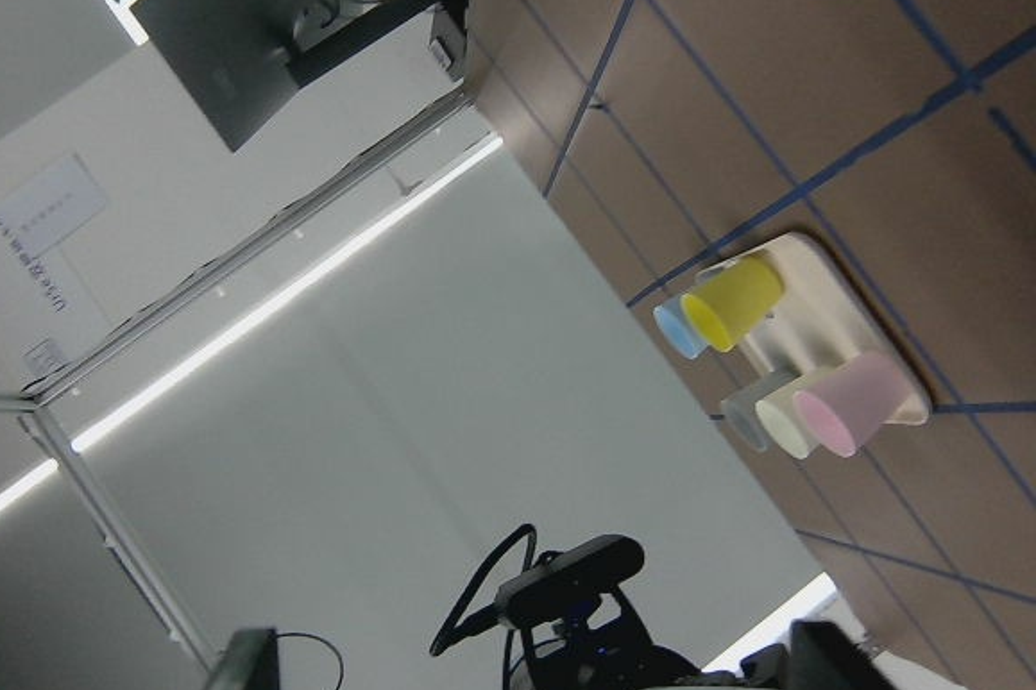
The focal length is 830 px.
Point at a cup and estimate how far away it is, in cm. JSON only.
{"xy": [847, 406], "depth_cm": 75.9}
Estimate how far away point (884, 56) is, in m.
0.547
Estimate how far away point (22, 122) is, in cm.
253.7
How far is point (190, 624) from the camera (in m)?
1.374
